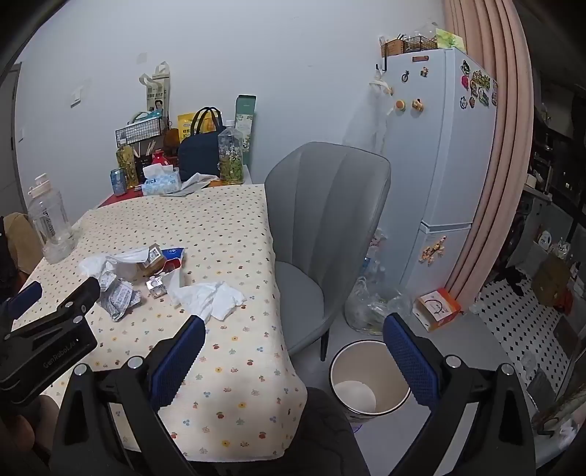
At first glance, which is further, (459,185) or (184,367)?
(459,185)

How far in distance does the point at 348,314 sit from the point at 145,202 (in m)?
1.05

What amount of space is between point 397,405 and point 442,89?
114.2 cm

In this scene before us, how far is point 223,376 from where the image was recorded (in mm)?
212

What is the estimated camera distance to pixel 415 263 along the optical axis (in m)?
1.01

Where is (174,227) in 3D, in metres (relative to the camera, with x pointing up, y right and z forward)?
(0.056, -0.285, 0.485)

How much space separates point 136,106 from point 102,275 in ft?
3.47

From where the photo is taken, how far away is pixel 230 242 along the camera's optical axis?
17.31 inches

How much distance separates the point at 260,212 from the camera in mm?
570

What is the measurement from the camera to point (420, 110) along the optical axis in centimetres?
75.6

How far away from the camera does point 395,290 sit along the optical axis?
98.5 centimetres

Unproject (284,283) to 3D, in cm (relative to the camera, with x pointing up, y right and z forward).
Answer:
(-11.4, -3.1, 78.2)

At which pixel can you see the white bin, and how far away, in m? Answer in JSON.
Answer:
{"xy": [370, 381], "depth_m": 0.678}

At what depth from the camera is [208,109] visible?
29.22 inches

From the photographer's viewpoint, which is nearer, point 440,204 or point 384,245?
point 440,204

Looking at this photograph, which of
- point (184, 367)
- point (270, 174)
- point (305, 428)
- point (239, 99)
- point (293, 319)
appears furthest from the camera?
point (239, 99)

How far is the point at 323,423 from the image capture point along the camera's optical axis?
0.30m

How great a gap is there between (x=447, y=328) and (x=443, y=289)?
27.1 cm
